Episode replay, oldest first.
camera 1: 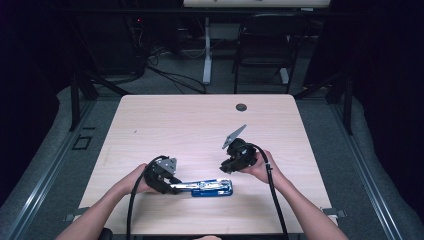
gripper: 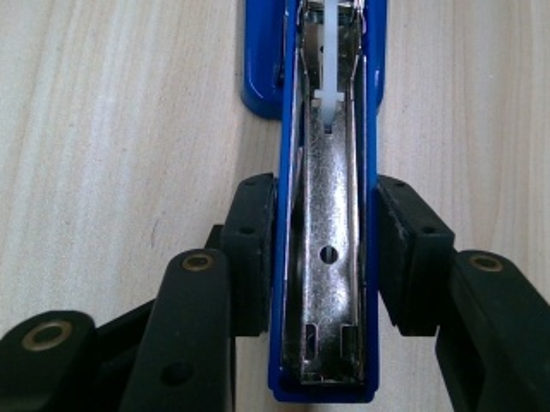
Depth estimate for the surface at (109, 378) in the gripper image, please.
2.5 inches

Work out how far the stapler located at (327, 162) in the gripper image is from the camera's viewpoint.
3.6 inches

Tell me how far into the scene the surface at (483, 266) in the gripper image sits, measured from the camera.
2.7 inches

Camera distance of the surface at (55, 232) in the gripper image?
4.6 inches

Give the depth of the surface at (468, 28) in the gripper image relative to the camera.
5.8 inches

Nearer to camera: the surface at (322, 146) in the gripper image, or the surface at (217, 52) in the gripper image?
The surface at (322, 146) in the gripper image

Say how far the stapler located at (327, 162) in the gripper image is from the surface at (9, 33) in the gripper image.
4.7 inches

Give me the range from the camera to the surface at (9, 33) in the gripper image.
5.1 inches

